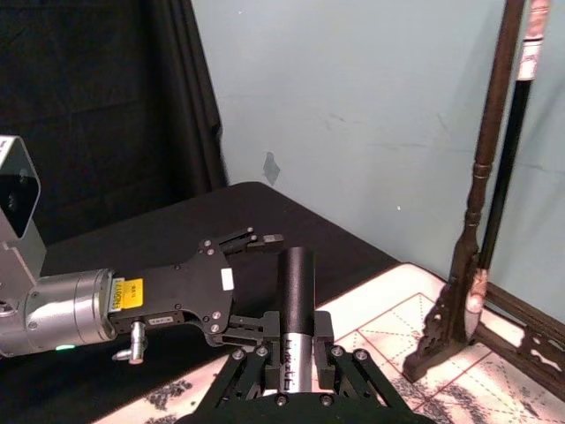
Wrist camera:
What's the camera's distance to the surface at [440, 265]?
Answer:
Roughly 436 mm
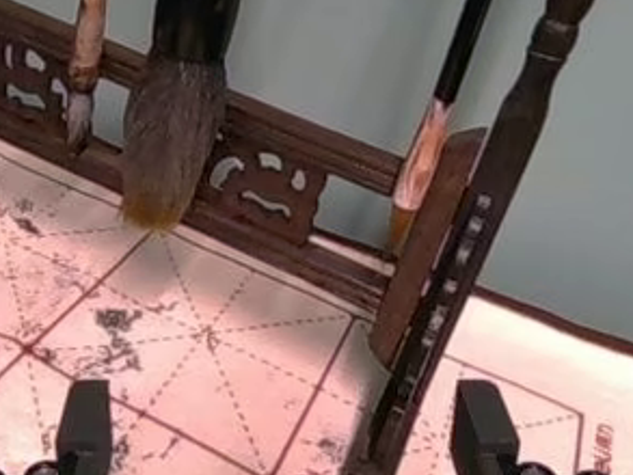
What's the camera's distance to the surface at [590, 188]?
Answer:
Roughly 387 mm
